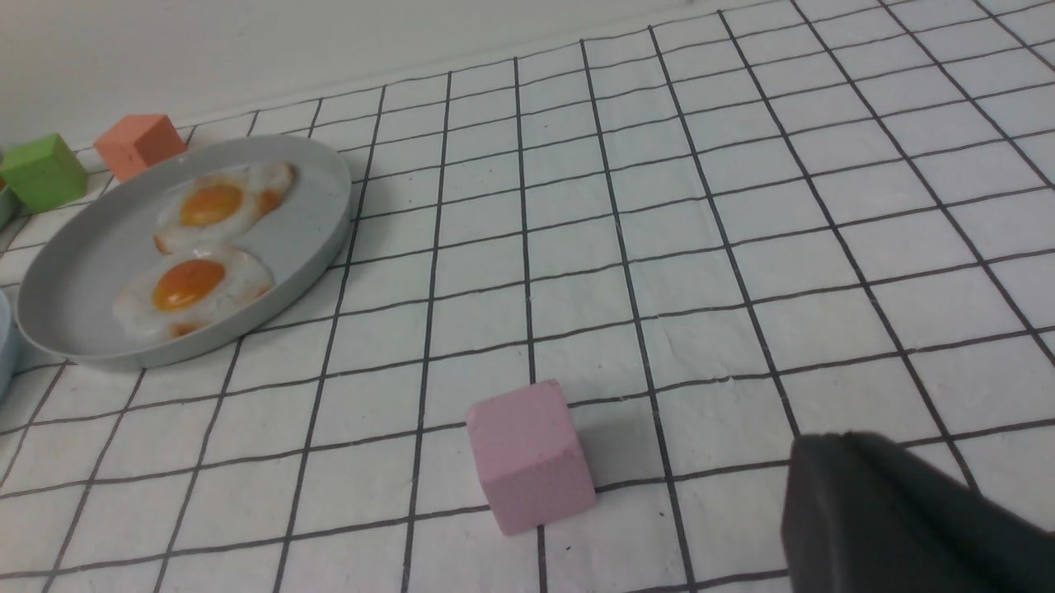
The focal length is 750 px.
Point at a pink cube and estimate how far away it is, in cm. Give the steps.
Pixel: (532, 470)
Edge pixels: (507, 394), (549, 521)
Apparent size = √((549 − 507)² + (521 − 394)²) = 134 px
Real size ≈ 4.7 cm
Distance from the camera = focal length × real size / apparent size = 750 × 4.7 / 134 = 26.3 cm
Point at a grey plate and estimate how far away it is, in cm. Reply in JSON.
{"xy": [100, 249], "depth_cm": 44.6}
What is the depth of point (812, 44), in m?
0.459
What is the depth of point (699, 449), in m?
0.274
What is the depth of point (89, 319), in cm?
40.0
